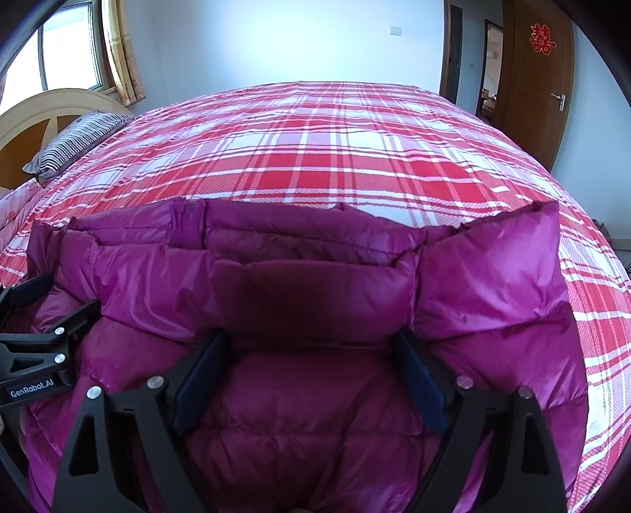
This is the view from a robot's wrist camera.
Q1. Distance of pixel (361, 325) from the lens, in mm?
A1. 99 millimeters

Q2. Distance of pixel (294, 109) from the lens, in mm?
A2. 421 millimeters

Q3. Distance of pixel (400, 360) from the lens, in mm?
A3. 93 millimeters

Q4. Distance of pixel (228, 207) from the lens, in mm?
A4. 117 millimeters

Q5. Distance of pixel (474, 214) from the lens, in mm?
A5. 185 millimeters

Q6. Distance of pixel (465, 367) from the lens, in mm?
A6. 88 millimeters

